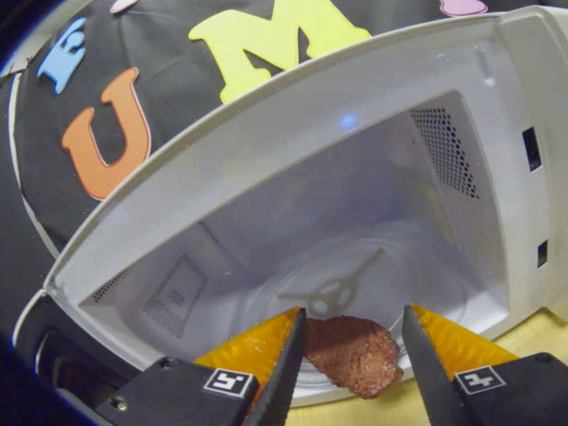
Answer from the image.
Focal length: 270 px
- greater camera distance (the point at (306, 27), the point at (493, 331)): the point at (306, 27)
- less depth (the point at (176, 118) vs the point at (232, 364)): the point at (232, 364)
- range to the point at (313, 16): 43.6cm
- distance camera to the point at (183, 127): 50.8cm
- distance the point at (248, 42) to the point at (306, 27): 13.6cm
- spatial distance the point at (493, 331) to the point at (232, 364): 19.9cm
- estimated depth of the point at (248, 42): 46.9cm
